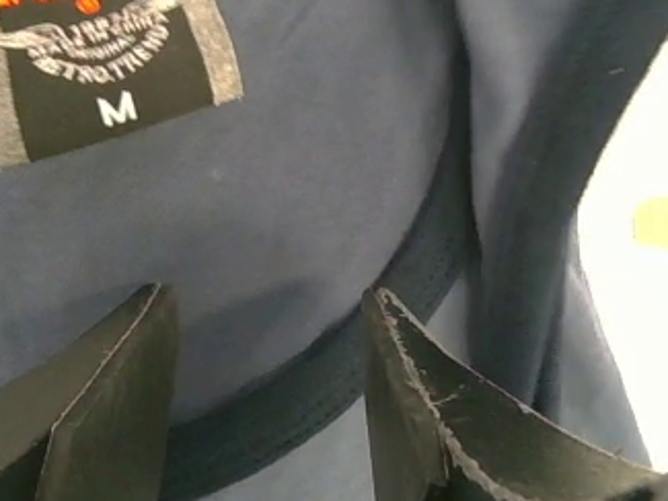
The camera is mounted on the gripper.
Does point (428, 76) sit beyond the 10 cm mark from the camera? Yes.
Could you figure out which of point (432, 473) and point (190, 216) is farther away? Point (190, 216).
Compute the depth of point (360, 44) in camera coordinates. 16.6 cm.
Camera distance of point (299, 208)? 16.5 cm.
distance from camera to point (7, 216)? 13.9 cm.
Range to point (35, 235)? 14.2 cm.
How far is point (299, 208) from point (428, 76)? 4.2 cm.
